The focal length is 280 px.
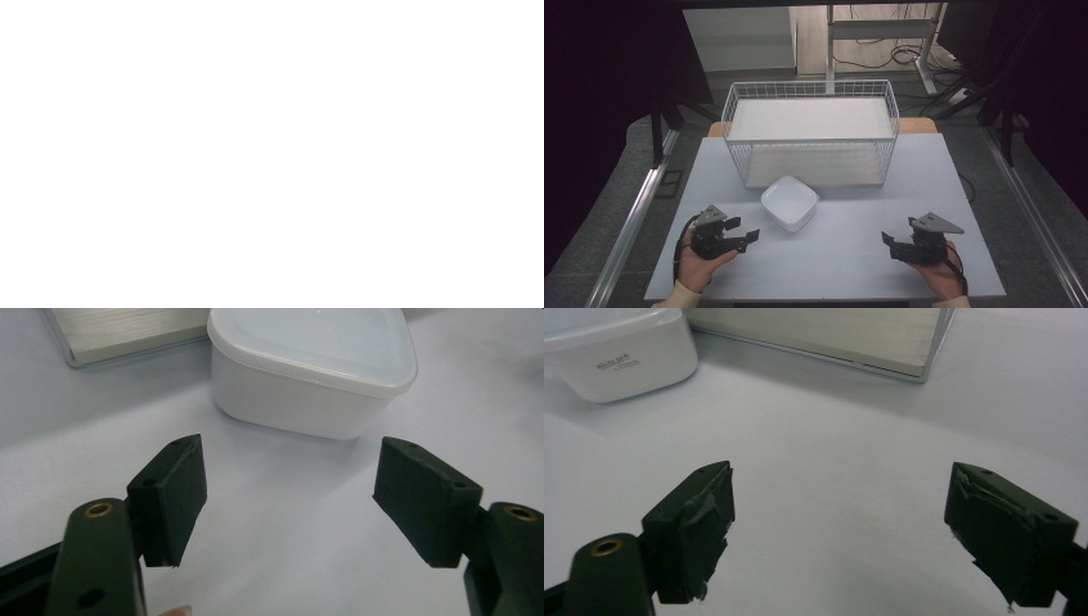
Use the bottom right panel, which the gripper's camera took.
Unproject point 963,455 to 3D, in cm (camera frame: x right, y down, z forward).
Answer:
(9.9, -0.4, 18.6)

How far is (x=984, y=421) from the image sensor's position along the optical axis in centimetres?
20.3

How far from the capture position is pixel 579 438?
0.716 feet

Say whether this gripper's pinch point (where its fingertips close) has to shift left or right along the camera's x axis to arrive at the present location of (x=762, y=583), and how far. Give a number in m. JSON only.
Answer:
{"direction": "left", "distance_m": 0.036}

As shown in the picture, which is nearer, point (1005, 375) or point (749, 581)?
point (749, 581)

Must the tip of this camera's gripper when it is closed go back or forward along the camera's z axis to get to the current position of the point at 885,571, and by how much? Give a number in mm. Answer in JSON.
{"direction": "forward", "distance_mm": 33}

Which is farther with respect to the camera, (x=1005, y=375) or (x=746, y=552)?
(x=1005, y=375)

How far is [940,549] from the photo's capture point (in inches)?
5.91

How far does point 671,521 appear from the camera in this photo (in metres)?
0.063

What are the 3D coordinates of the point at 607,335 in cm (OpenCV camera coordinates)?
(-14.8, -9.1, 19.7)

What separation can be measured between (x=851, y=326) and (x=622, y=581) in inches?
10.64

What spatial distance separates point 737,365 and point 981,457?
0.219 m

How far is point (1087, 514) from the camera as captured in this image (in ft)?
0.518

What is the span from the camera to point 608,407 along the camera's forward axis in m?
0.239

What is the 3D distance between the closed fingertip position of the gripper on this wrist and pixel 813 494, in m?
0.064

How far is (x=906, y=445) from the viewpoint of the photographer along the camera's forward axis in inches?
7.62

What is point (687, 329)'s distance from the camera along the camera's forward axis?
22.6 cm

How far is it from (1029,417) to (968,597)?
146 millimetres

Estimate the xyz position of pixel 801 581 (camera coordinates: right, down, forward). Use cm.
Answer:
(-0.7, 6.2, 14.4)

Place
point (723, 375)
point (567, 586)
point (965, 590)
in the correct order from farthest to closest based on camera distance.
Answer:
point (723, 375), point (965, 590), point (567, 586)

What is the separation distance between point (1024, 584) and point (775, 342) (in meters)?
0.264

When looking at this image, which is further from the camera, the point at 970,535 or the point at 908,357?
the point at 908,357

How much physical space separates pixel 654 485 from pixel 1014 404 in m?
0.269

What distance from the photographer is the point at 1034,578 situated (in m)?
0.064

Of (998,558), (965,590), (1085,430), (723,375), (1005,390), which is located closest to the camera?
(998,558)

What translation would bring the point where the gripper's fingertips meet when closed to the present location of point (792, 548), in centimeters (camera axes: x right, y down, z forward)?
(-2.2, 4.0, 4.3)

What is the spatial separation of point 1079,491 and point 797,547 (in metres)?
0.172
